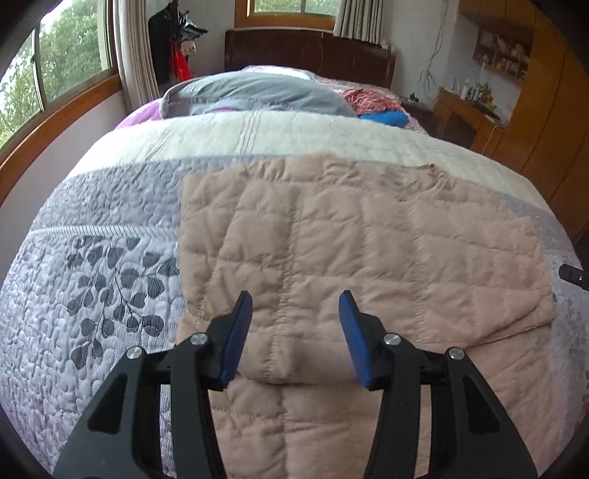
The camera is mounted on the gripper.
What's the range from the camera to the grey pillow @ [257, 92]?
60.4 cm
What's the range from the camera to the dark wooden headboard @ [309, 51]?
165.2 cm
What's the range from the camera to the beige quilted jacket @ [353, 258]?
17.0 cm
